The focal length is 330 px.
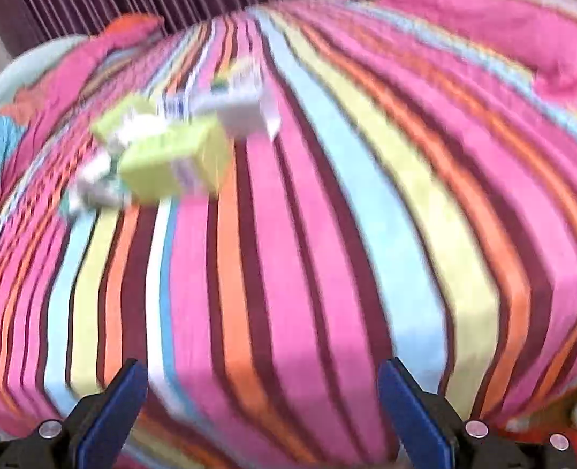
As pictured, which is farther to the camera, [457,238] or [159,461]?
[159,461]

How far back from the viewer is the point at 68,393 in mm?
192

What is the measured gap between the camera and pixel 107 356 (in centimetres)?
19.7

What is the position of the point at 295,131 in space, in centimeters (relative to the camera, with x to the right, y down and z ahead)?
(0.7, -10.1, 30.9)

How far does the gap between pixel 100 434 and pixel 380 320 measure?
5.84 inches

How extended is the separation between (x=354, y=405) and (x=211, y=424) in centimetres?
9.8

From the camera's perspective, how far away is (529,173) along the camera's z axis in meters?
0.205

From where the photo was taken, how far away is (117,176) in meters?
0.287

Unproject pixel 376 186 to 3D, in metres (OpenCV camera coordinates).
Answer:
(0.063, -0.035, 0.231)

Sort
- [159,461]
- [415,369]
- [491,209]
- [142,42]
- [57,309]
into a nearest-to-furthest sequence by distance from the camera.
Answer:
1. [415,369]
2. [491,209]
3. [57,309]
4. [159,461]
5. [142,42]

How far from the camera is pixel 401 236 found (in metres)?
0.198

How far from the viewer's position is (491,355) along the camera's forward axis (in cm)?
16.5

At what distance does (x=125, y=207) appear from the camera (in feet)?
0.962

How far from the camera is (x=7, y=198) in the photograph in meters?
0.491

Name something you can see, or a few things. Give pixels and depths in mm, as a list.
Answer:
- bed (311,243): 210 mm
- white box (242,110): 290 mm

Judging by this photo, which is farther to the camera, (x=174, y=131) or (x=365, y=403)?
(x=174, y=131)

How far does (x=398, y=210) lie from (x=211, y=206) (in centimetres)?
14.5

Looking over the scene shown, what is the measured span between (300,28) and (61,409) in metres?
0.790
